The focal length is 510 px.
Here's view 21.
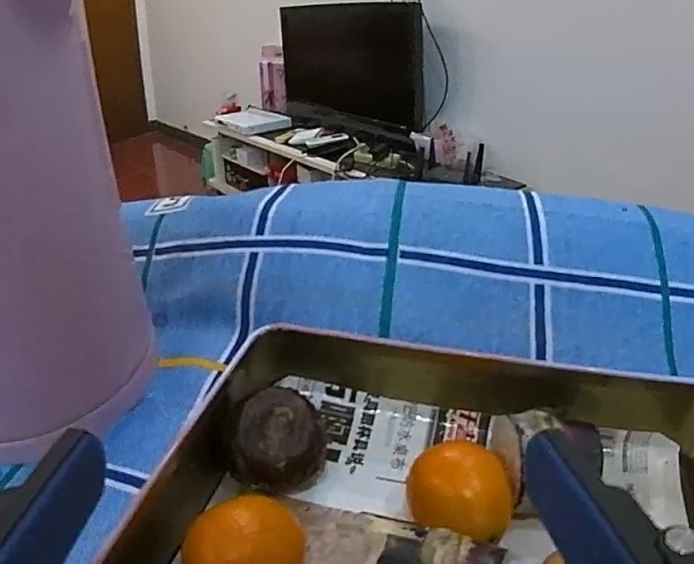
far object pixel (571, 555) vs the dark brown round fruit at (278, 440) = dark brown round fruit at (278, 440)
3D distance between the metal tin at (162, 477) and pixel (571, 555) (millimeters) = 116
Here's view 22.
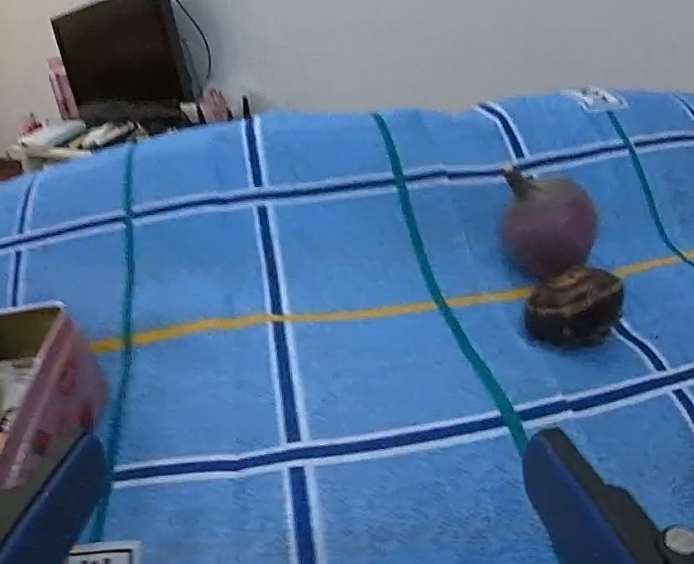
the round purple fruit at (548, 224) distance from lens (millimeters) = 232
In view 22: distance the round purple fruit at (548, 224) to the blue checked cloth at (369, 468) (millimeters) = 144
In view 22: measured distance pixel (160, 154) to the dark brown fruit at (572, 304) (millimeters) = 246
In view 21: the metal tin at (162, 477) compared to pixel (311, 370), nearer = metal tin at (162, 477)
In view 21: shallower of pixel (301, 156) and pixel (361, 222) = pixel (361, 222)
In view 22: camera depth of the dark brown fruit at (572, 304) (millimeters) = 198
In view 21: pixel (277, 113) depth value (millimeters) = 2220
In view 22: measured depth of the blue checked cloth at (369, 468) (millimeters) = 170
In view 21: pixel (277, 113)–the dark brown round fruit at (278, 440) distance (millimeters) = 2224
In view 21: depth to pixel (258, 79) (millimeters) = 2540
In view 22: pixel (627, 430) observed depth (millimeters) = 167
